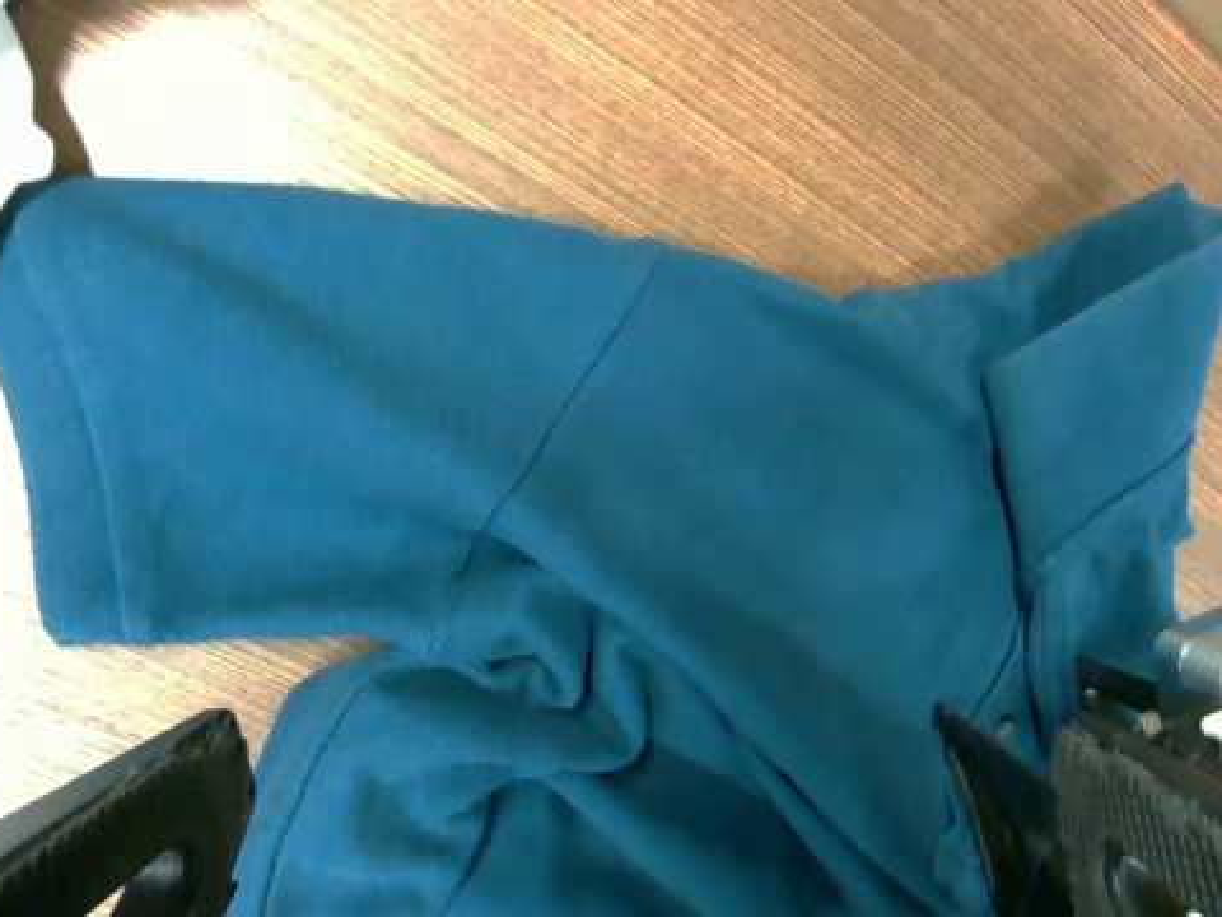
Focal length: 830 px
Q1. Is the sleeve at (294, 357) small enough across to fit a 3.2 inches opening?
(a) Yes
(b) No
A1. (b) No

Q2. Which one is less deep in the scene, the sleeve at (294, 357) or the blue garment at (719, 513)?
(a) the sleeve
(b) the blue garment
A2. (a) the sleeve

